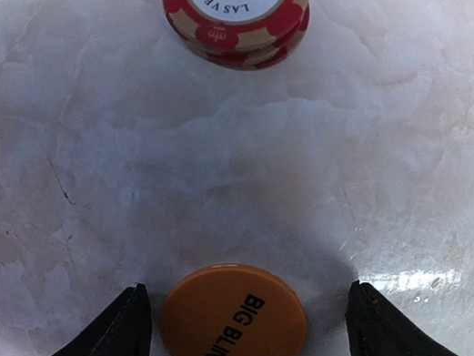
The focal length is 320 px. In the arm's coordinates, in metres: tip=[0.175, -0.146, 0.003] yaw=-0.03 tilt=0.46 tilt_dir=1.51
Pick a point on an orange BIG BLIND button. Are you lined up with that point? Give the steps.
Orange BIG BLIND button: at (229, 312)
Where the gripper would land: (247, 303)
Offset right in the picture: about -0.005 m
Offset up in the picture: about -0.002 m
Picture right, in the arm's axes = (cos(yaw), sin(yaw)) = (cos(-0.03), sin(-0.03)) = (1.000, -0.030)
Picture up, in the arm's axes = (-sin(yaw), cos(yaw)) = (0.030, 1.000)
Move = offset right * picture right + offset up * picture up = -0.005 * (1.000, -0.030) + (-0.002) * (0.030, 1.000) = (-0.005, -0.002) m
Target = tip + move = (0.175, -0.146) + (-0.005, -0.002) = (0.170, -0.148) m
Length of the move = sqrt((-0.005)^2 + (-0.002)^2) = 0.005 m
Lined up (within 0.02 m)? 0.005 < 0.02, so yes
